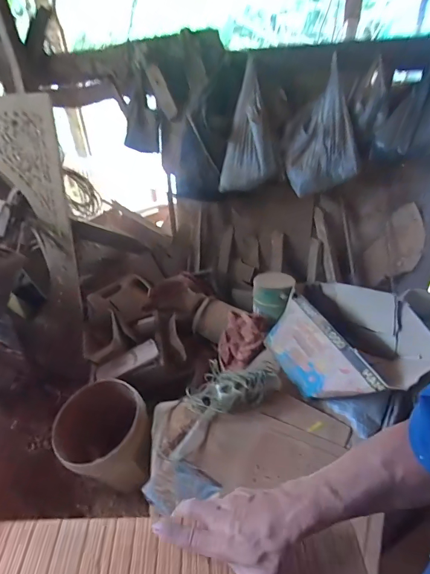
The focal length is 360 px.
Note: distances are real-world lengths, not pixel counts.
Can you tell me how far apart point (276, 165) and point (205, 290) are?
674 mm

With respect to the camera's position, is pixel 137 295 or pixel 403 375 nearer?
pixel 403 375

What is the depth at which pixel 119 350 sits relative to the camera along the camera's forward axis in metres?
1.534

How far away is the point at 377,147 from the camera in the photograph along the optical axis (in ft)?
4.168

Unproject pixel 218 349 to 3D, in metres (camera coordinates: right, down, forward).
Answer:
(0.014, 0.264, 1.510)

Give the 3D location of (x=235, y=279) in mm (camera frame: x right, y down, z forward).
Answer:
(100, -37, 1766)

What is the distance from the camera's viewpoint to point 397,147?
1280 millimetres

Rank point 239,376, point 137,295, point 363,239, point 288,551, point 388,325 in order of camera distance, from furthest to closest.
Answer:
point 137,295, point 363,239, point 388,325, point 239,376, point 288,551

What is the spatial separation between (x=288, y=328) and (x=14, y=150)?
136.4cm

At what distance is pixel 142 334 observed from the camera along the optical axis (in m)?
1.557

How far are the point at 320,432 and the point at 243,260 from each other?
0.889 metres

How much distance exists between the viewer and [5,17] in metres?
1.350

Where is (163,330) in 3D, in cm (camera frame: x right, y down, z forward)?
(-22.1, 18.5, 152.8)

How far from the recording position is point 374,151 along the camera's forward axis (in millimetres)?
1272

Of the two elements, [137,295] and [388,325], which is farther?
[137,295]

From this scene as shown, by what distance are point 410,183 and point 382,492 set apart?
4.232ft

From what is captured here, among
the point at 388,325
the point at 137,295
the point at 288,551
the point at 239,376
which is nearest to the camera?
the point at 288,551

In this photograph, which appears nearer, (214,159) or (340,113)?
(340,113)

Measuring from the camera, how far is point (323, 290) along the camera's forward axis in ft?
4.877

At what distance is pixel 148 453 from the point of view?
1.286m

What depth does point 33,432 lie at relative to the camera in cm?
161.9

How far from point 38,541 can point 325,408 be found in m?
0.945

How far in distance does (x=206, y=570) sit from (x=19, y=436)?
54.12 inches
